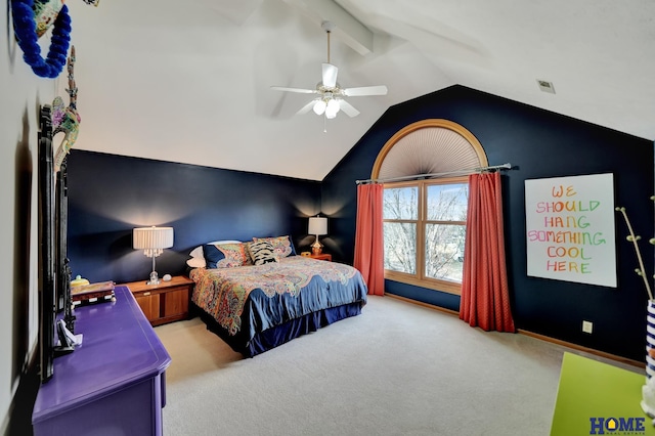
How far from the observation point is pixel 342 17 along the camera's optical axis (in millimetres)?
2543

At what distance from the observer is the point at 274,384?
88.9 inches

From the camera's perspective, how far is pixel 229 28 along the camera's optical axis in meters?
2.53

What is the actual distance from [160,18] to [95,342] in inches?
97.1

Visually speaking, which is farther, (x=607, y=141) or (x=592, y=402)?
(x=607, y=141)

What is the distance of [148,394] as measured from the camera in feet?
3.73

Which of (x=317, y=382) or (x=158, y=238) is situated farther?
(x=158, y=238)

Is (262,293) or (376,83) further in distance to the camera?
(376,83)

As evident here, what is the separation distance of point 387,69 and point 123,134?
3.27m

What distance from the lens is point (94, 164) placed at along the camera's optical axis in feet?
10.8

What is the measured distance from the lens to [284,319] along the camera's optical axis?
2.88 meters

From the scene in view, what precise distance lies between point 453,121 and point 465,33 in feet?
6.34

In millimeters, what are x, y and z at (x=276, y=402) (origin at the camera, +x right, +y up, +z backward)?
(-379, -1381, -2041)

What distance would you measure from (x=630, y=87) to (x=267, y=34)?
2898mm

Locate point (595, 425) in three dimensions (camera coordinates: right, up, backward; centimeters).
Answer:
(97, -75, -99)

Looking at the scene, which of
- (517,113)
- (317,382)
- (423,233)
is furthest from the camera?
(423,233)

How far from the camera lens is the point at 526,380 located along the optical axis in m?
2.33

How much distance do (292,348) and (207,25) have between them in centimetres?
319

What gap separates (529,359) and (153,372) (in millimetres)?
3167

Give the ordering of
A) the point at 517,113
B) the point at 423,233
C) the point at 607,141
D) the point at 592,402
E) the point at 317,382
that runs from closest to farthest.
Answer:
the point at 592,402, the point at 317,382, the point at 607,141, the point at 517,113, the point at 423,233

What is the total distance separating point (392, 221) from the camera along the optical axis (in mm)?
4695

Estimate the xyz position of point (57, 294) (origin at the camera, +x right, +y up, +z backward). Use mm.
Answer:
(-1450, -410, -1468)

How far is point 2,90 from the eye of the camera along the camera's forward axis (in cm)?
75
